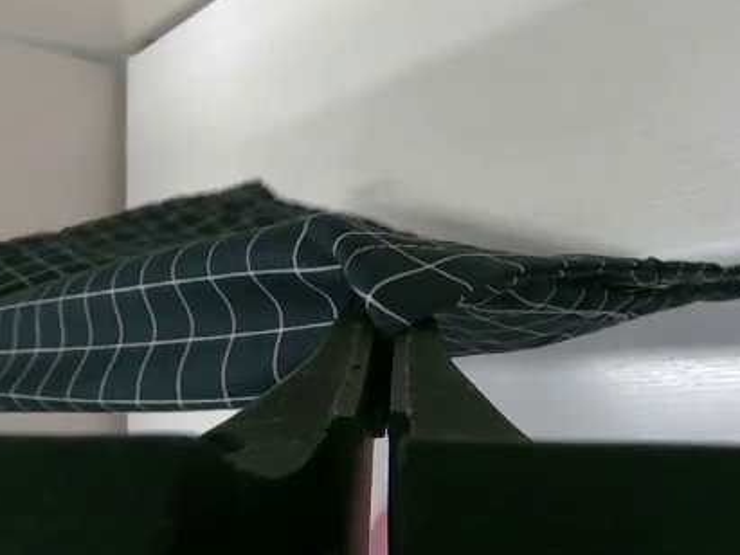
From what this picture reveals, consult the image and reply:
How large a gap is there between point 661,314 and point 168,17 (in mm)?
673

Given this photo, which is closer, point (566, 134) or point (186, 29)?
point (566, 134)

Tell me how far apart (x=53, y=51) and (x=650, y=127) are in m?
0.769

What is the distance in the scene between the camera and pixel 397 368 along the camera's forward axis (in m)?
0.104

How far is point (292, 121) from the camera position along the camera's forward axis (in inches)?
25.87

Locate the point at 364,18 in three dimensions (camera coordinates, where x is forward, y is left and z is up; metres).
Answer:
(0.593, 0.005, 0.222)

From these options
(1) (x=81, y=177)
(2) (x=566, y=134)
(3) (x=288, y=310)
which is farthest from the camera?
(1) (x=81, y=177)

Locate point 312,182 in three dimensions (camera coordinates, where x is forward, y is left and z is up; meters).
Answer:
(0.632, 0.051, 0.085)

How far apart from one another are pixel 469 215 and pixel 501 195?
0.100 ft

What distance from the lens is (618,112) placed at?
42.7cm

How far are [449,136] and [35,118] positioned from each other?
0.585 m

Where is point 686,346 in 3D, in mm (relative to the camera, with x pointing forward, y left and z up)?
(393, -180, -39)

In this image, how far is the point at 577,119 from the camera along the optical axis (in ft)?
1.468

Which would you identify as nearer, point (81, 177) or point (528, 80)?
point (528, 80)

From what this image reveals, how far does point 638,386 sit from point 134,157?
0.674m

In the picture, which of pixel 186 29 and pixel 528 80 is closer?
pixel 528 80

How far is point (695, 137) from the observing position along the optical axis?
1.288 feet

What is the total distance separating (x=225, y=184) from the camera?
0.728 m

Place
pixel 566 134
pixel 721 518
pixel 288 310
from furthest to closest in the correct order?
1. pixel 566 134
2. pixel 288 310
3. pixel 721 518

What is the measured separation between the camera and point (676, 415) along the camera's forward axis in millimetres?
399

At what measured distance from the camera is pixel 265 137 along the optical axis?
0.684 metres

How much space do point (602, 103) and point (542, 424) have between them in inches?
8.27

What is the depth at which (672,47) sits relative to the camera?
40.3cm
